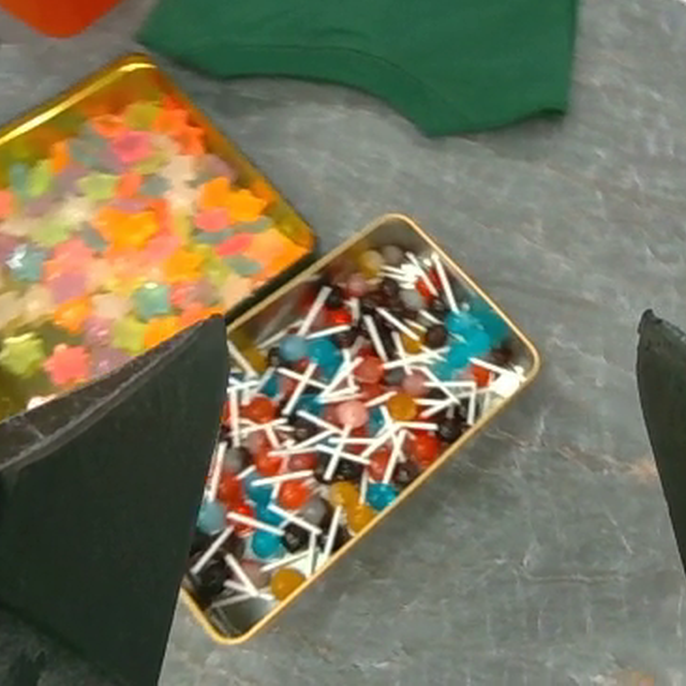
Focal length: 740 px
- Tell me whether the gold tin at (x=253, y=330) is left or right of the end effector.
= left
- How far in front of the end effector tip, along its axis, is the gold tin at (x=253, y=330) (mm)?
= 124
